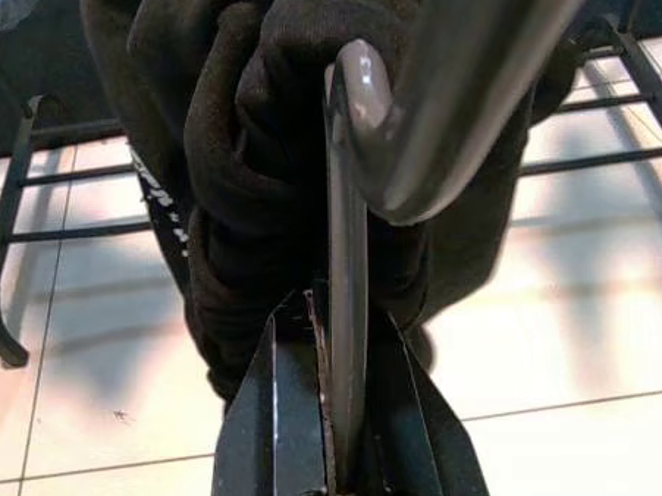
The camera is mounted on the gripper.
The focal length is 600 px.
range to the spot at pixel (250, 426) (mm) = 70
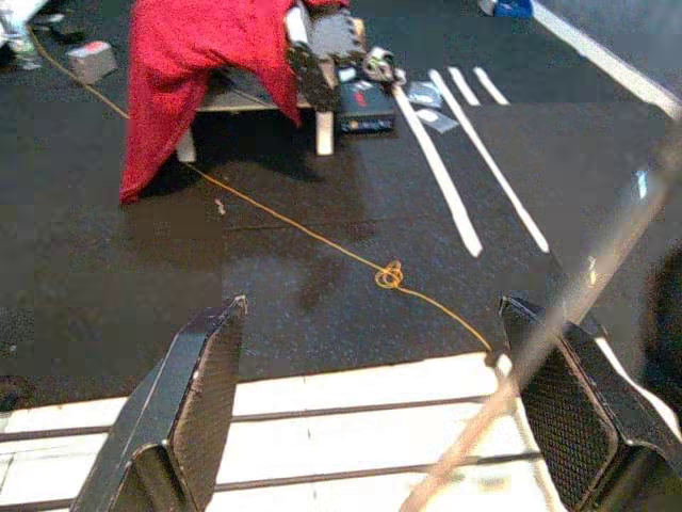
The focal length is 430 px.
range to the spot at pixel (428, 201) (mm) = 1329
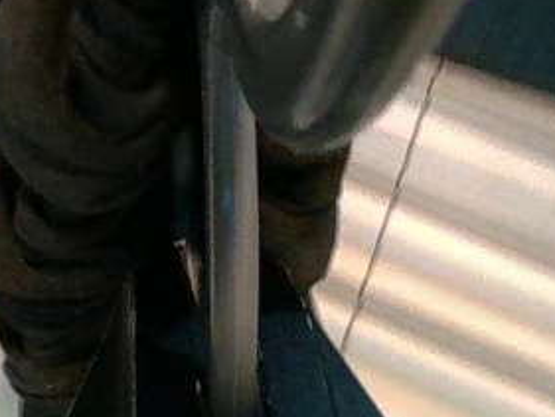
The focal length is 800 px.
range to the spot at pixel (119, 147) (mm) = 89
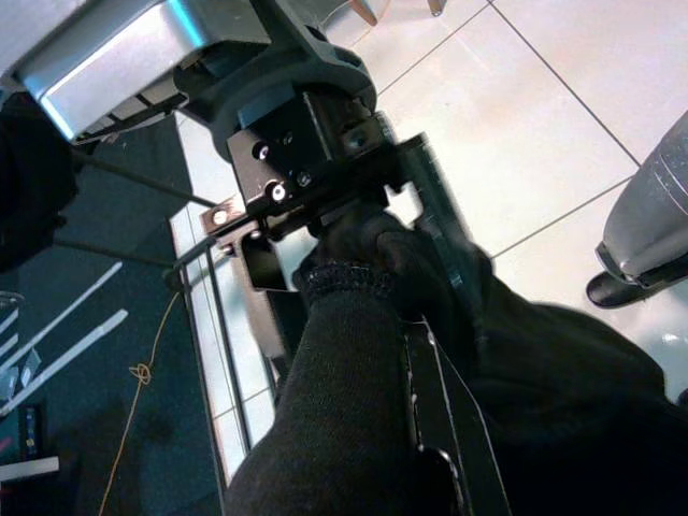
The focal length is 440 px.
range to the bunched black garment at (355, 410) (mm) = 71
